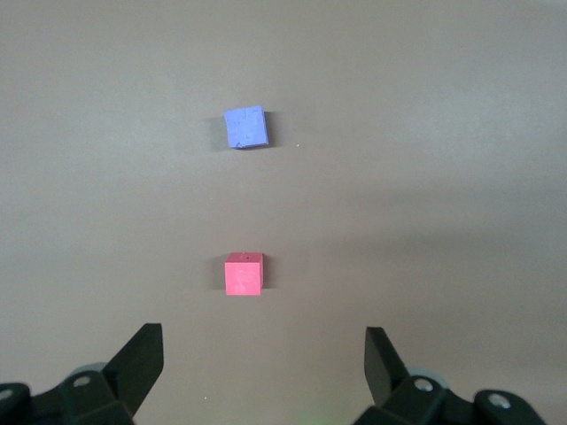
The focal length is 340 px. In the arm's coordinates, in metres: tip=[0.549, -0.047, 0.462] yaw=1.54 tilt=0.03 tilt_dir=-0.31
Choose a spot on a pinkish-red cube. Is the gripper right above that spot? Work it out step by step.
Pinkish-red cube: pixel (243, 266)
Where the gripper would land: (283, 219)
Error right in the picture: about -0.070 m
Error up in the picture: about -0.074 m
Picture right, in the arm's axes = (cos(yaw), sin(yaw)) = (cos(1.54), sin(1.54)) = (0.031, 1.000)
Picture up, in the arm's axes = (-sin(yaw), cos(yaw)) = (-1.000, 0.031)
Move = error right * picture right + error up * picture up = -0.070 * (0.031, 1.000) + (-0.074) * (-1.000, 0.031) = (0.072, -0.072) m
Goal = tip + move = (0.549, -0.047) + (0.072, -0.072) = (0.621, -0.119) m
Length of the move = sqrt(0.072^2 + (-0.072)^2) = 0.102 m
Lined up (within 0.02 m)? 0.102 >= 0.02, so no
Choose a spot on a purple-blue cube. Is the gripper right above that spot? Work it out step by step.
Purple-blue cube: pixel (246, 130)
Where the gripper would land: (283, 219)
Error right in the picture: about -0.054 m
Error up in the picture: about 0.151 m
Picture right, in the arm's axes = (cos(yaw), sin(yaw)) = (cos(1.54), sin(1.54)) = (0.031, 1.000)
Picture up, in the arm's axes = (-sin(yaw), cos(yaw)) = (-1.000, 0.031)
Move = error right * picture right + error up * picture up = -0.054 * (0.031, 1.000) + 0.151 * (-1.000, 0.031) = (-0.153, -0.049) m
Goal = tip + move = (0.549, -0.047) + (-0.153, -0.049) = (0.396, -0.096) m
Length of the move = sqrt((-0.153)^2 + (-0.049)^2) = 0.161 m
Lined up (within 0.02 m)? 0.161 >= 0.02, so no
